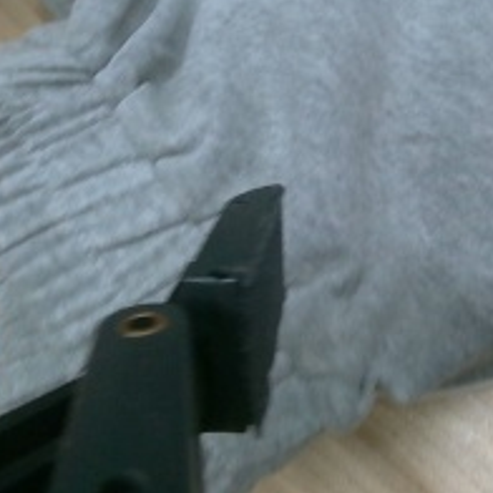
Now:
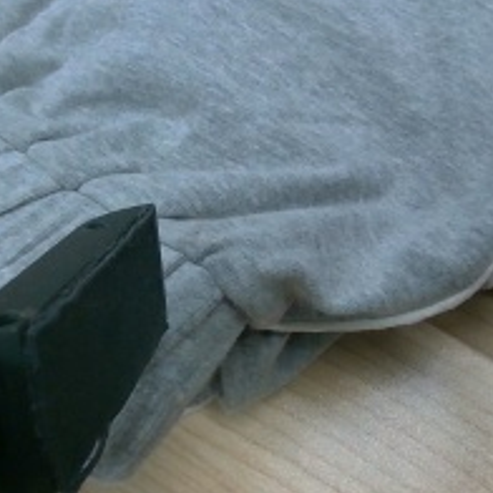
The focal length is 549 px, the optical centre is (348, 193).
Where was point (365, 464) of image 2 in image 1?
out of view
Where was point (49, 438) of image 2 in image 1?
on the gripper
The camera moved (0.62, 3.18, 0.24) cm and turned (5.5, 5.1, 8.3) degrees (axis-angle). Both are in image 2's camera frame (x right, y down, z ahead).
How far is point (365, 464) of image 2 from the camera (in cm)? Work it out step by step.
Match in image 1: out of view, so can't triangulate
Depth ≈ 13.9 cm
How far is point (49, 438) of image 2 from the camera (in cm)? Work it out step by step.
Match in image 1: it moves with the camera, so can't triangulate
Depth ≈ 6.0 cm
